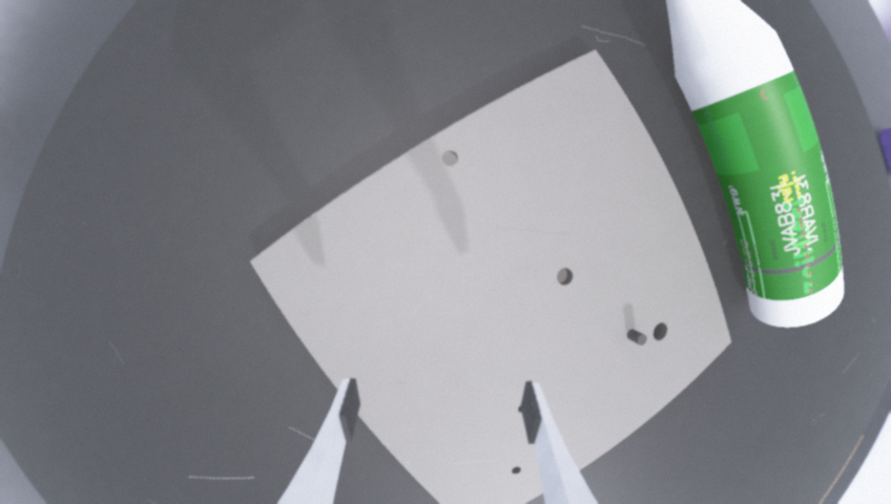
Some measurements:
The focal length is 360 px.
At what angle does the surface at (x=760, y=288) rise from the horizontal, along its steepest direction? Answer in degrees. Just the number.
83

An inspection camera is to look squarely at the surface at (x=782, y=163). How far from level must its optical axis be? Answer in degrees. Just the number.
45

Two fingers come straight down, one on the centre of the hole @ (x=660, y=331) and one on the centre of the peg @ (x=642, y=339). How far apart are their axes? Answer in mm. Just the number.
17

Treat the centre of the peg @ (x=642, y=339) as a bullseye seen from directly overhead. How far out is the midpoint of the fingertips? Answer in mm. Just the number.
86

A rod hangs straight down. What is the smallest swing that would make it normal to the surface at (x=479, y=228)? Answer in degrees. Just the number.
0

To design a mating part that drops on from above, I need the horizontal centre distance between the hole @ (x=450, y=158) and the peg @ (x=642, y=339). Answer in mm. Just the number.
108

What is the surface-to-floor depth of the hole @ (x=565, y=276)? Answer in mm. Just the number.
6

